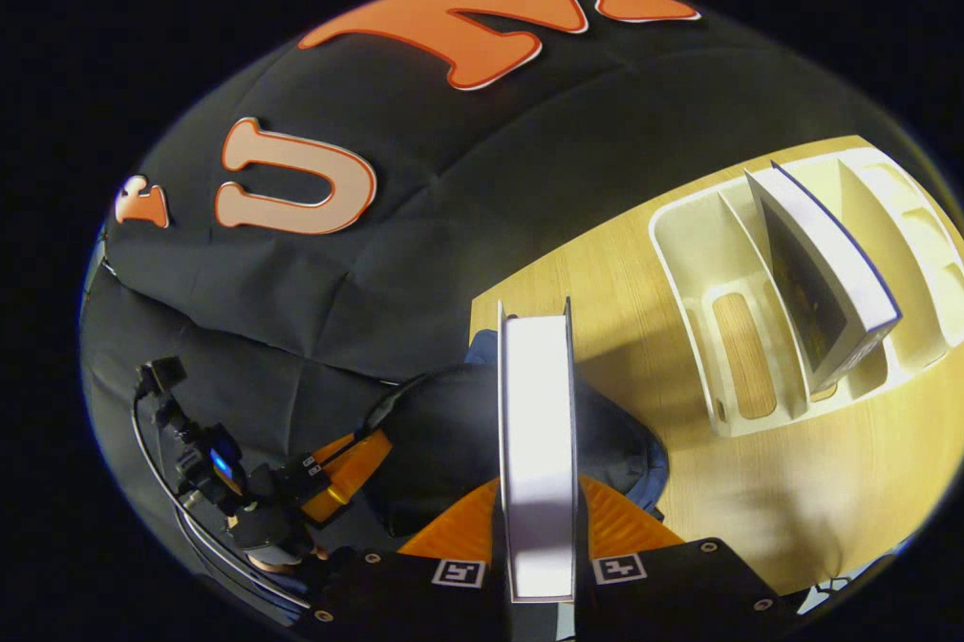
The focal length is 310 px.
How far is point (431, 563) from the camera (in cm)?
6.4
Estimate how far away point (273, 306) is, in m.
0.513
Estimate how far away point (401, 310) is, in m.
0.672
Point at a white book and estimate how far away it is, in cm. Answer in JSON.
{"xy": [536, 337], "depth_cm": 13.3}
